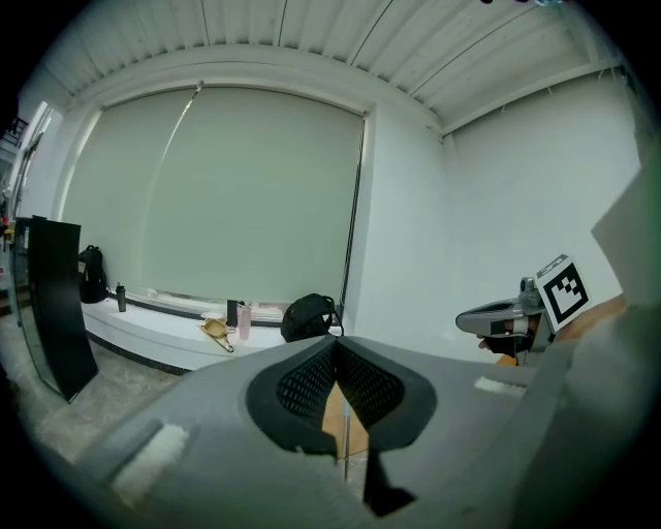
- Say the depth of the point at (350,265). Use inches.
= 51.4
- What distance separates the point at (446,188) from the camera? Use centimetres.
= 140.7
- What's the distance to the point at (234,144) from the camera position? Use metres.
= 0.943
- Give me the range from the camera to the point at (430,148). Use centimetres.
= 132.5
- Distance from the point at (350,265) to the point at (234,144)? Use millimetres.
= 1380
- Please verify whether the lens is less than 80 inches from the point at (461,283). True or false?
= true
